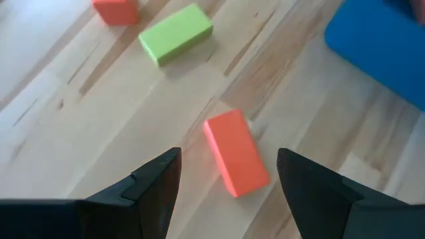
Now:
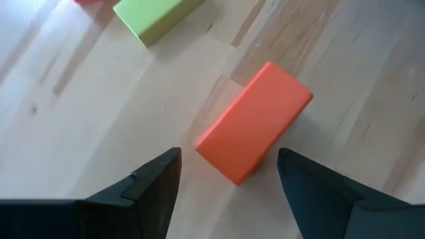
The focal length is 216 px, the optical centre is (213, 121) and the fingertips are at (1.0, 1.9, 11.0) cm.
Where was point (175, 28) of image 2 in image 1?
[182, 56]
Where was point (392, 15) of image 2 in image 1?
[331, 71]
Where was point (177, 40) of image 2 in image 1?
[183, 65]
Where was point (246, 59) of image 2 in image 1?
[232, 86]
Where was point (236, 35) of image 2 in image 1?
[227, 67]
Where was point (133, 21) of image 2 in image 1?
[155, 47]
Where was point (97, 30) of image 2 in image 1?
[120, 48]
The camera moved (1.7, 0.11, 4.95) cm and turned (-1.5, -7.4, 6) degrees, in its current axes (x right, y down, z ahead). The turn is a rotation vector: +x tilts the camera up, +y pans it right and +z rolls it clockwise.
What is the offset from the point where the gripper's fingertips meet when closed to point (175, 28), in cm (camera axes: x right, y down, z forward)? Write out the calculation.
In image 1: (182, 56)
Lens distortion: small
Without the rotation = (182, 56) rotated by (1.5, 7.4, -6) degrees = (203, 53)
Parallax in x = 203 - 175 = 28 px
Pixels from centre = 203 - 213 = -10 px
Depth = (focal length · move right - pixels from centre · move ahead) / parallax = (216 · 1.7 - (-10) · 4.95) / 28 = (367.2 - (-49.5)) / 28 = 416.7 / 28 = 14.9 cm
Right of the camera = (x - centre x) · depth / focal length = (175 - 213) · 14.9 / 216 = -2.6 cm
Down from the camera = (y - centre y) · depth / focal length = (28 - 121) · 14.9 / 216 = -6.4 cm
Offset = (right, down, depth) - fingertips = (-2.6, -6.4, 14.9) - (1.0, 1.9, 11.0) = (-3.6, -8.3, 3.9) cm
Would closing now pinch that exact spot? no
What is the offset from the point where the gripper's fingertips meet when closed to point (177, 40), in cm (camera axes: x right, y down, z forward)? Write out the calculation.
In image 1: (183, 65)
Lens distortion: small
Without the rotation = (183, 65) rotated by (1.5, 7.4, -6) degrees = (205, 62)
Parallax in x = 205 - 177 = 28 px
Pixels from centre = 205 - 213 = -8 px
Depth = (focal length · move right - pixels from centre · move ahead) / parallax = (216 · 1.7 - (-8) · 4.95) / 28 = (367.2 - (-39.6)) / 28 = 406.8 / 28 = 14.5 cm
Right of the camera = (x - centre x) · depth / focal length = (177 - 213) · 14.5 / 216 = -2.4 cm
Down from the camera = (y - centre y) · depth / focal length = (40 - 121) · 14.5 / 216 = -5.4 cm
Offset = (right, down, depth) - fingertips = (-2.4, -5.4, 14.5) - (1.0, 1.9, 11.0) = (-3.4, -7.3, 3.5) cm
Would closing now pinch that exact spot? no
